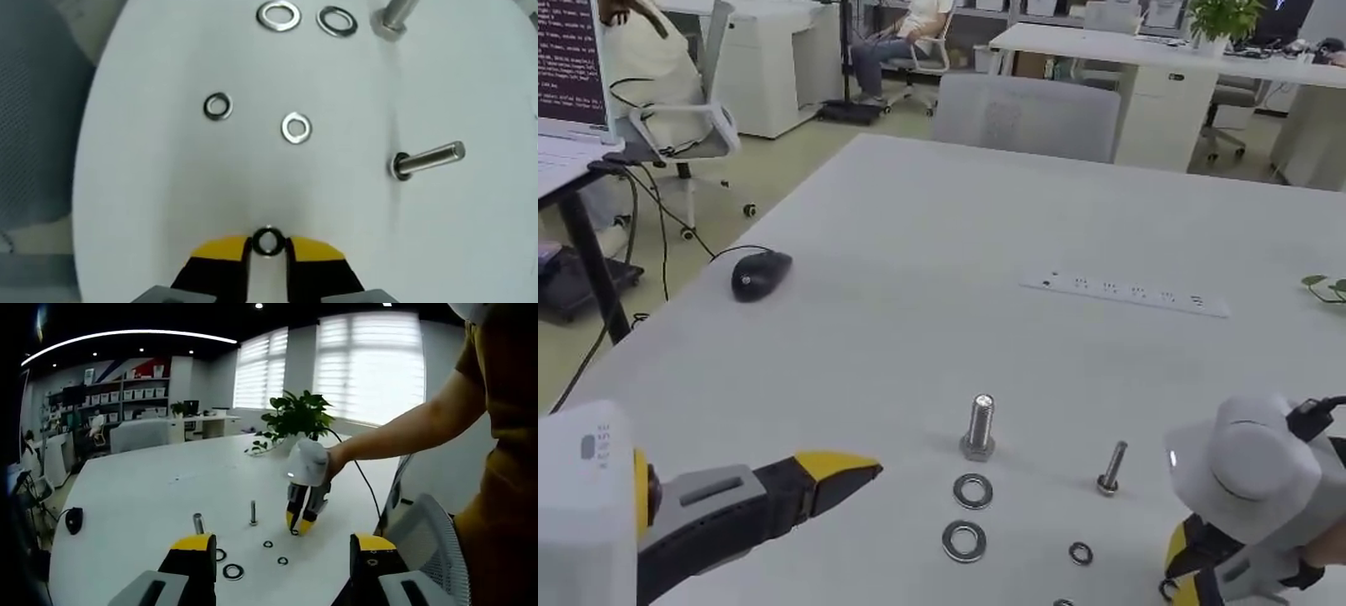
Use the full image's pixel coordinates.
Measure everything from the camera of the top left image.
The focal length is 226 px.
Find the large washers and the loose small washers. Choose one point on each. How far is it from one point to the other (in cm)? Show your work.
Large washers: pixel (280, 15), depth: about 16.2 cm
Loose small washers: pixel (217, 105), depth: about 14.3 cm
Offset in the image plane: about 9.0 cm
Depth offset = 16.2 - 14.3 = 1.9 cm
Total distance = sqrt(offset in the image plane^2 + depth offset^2) = sqrt(9.0^2 + 1.9^2) = 9.2 cm
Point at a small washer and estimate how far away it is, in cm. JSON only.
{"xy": [269, 243], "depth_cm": 12.3}
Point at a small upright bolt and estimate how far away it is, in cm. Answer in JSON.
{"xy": [430, 159], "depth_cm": 9.4}
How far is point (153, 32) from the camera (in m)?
0.16
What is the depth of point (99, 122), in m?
0.14
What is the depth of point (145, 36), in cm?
16.1
